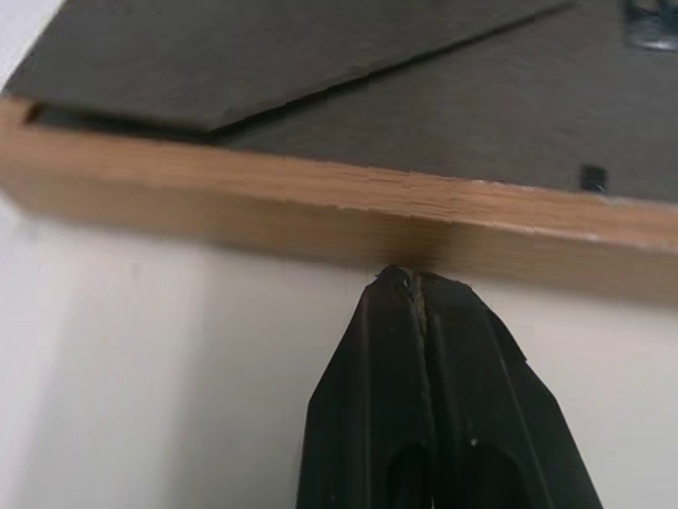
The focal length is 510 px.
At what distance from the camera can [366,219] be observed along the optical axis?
0.09 metres

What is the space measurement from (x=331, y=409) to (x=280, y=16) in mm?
86

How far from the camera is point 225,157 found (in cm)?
9.5

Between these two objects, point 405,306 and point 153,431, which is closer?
point 405,306

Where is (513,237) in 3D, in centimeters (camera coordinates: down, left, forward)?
(-0.3, -2.9, 8.3)

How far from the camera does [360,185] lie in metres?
0.09

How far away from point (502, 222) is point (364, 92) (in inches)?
1.60

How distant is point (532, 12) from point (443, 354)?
3.32 inches

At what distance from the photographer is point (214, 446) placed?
9.5 centimetres

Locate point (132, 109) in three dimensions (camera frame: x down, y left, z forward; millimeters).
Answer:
(-28, 40, 100)

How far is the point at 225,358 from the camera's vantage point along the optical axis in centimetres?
10.2

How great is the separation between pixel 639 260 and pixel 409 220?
39mm

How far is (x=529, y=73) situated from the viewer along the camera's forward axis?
0.337 feet

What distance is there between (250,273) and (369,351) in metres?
0.05

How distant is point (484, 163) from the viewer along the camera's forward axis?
92mm

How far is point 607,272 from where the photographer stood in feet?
0.28

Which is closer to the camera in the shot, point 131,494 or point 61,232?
point 131,494

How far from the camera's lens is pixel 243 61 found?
0.10 metres

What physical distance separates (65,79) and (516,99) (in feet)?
0.30

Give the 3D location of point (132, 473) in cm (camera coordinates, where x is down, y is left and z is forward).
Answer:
(4.0, 3.7, 9.5)
